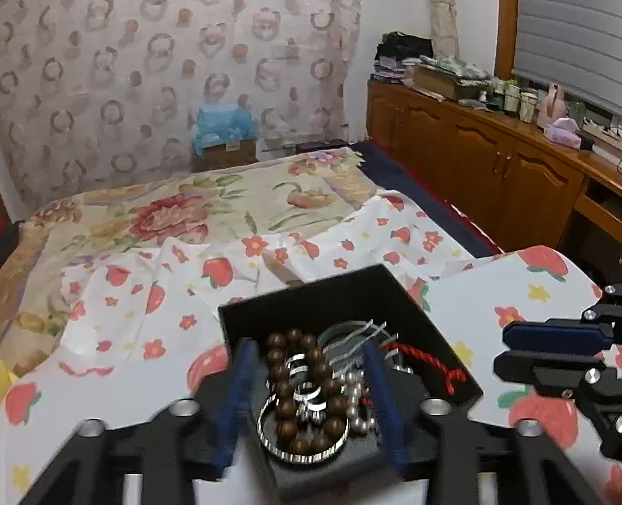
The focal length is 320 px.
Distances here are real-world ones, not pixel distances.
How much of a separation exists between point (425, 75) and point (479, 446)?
186.0 centimetres

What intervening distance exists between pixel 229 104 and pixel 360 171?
3.413 feet

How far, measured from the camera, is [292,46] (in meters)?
1.657

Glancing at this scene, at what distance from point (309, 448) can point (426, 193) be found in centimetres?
103.2

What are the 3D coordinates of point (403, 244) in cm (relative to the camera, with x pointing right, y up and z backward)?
(22.4, 1.9, -76.1)

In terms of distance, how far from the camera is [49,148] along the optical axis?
1.368 metres

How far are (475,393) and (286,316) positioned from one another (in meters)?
0.141

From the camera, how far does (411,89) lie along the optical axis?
1668 mm

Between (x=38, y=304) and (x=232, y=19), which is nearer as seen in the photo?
(x=38, y=304)

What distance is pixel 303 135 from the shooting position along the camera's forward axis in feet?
6.548

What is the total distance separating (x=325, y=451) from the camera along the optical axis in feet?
0.567

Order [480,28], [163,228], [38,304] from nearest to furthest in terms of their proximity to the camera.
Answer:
[38,304] < [163,228] < [480,28]

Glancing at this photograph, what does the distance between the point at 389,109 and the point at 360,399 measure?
2037 millimetres

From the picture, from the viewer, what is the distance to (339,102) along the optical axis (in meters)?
1.954

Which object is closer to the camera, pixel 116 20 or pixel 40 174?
pixel 116 20

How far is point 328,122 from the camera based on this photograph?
1.990 metres

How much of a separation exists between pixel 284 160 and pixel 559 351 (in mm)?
1237

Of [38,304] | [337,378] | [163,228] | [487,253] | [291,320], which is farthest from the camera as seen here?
[163,228]

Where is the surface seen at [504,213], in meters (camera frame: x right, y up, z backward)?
(0.883, 0.187, -1.287)

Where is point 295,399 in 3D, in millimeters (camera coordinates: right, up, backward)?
(-10, -95, -195)

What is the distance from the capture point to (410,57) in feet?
5.485

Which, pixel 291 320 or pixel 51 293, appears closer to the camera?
pixel 291 320

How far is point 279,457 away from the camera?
17.1 centimetres
